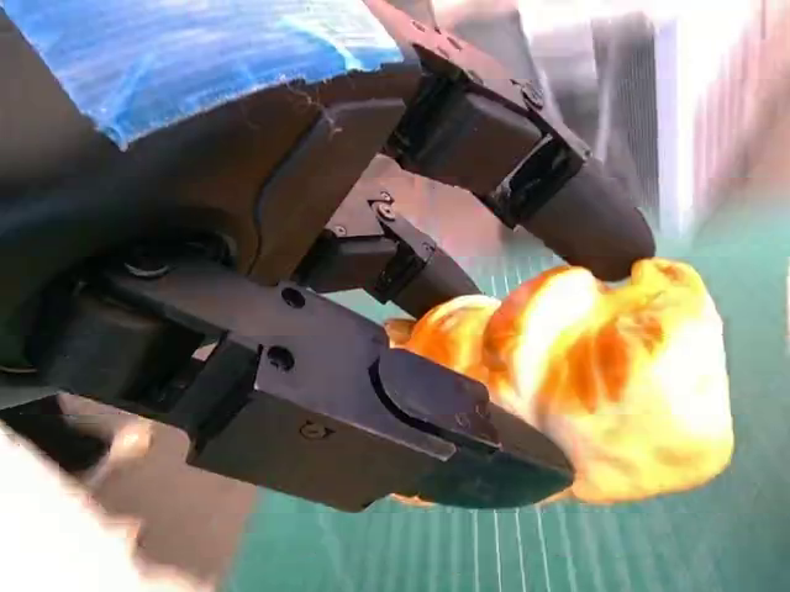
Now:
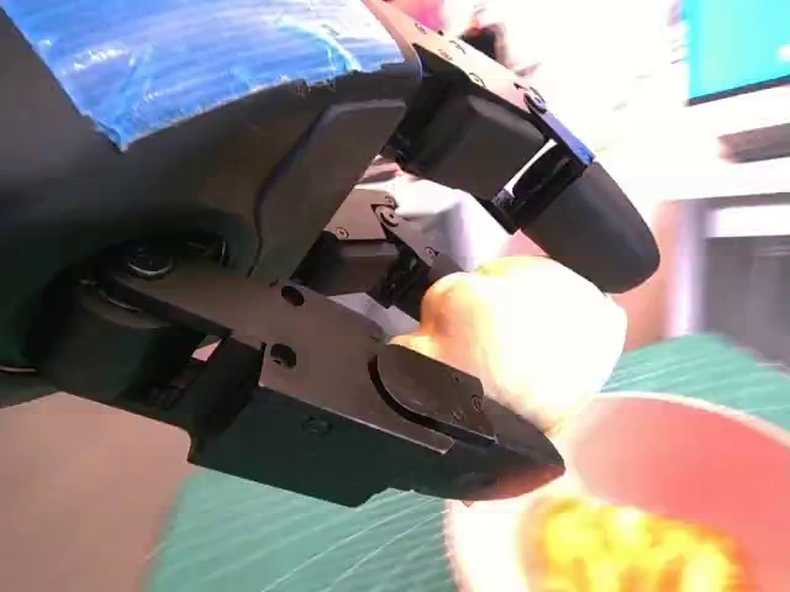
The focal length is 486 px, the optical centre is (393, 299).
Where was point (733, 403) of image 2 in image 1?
out of view
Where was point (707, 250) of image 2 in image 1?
out of view
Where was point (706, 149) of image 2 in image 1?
out of view
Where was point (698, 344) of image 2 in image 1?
out of view
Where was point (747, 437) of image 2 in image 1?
out of view
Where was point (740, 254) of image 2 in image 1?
out of view
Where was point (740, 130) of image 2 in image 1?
out of view
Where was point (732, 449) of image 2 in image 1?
out of view
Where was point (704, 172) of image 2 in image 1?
out of view
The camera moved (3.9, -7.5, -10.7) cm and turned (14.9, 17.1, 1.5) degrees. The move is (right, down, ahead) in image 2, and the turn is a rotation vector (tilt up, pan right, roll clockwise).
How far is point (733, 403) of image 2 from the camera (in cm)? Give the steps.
In image 1: out of view, so can't triangulate
Depth ≈ 42.3 cm
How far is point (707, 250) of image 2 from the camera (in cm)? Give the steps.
In image 1: out of view, so can't triangulate
Depth ≈ 99.2 cm
